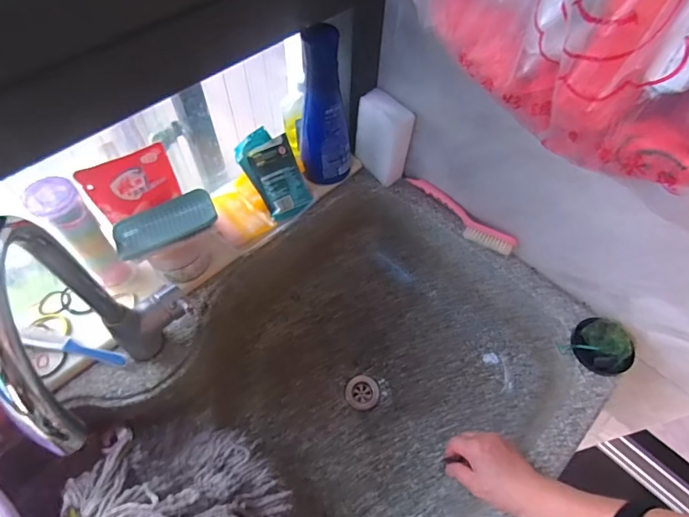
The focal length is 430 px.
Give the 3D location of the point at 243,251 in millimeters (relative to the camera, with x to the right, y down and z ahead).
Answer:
(-153, -11, 650)

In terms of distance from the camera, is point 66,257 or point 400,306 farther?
point 400,306

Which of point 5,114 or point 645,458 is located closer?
point 5,114

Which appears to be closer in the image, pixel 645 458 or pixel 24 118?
pixel 24 118

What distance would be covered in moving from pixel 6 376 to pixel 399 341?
66.0 cm

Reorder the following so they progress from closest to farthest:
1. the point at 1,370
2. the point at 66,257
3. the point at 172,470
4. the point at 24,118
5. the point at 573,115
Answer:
1. the point at 1,370
2. the point at 573,115
3. the point at 66,257
4. the point at 24,118
5. the point at 172,470

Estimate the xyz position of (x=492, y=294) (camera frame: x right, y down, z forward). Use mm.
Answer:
(259, 62, 739)

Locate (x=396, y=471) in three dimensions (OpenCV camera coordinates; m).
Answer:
(0.087, 0.355, 0.710)

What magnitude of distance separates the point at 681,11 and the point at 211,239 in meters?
0.584

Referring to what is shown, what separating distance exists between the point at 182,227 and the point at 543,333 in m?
0.584

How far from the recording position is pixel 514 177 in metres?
0.593

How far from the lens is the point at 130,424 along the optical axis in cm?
63.6

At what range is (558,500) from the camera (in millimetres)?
433

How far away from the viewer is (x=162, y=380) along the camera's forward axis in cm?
57.5

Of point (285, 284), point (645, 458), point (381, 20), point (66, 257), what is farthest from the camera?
point (645, 458)

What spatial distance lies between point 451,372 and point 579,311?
260mm

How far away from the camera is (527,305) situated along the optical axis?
686 mm

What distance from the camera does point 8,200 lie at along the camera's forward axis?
0.617 m

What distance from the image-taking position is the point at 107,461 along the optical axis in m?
0.519

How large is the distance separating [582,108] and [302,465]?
2.141 feet

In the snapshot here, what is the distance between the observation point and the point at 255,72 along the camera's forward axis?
2.873 feet

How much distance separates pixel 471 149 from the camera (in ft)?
2.017

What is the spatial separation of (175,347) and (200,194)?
21.8 centimetres
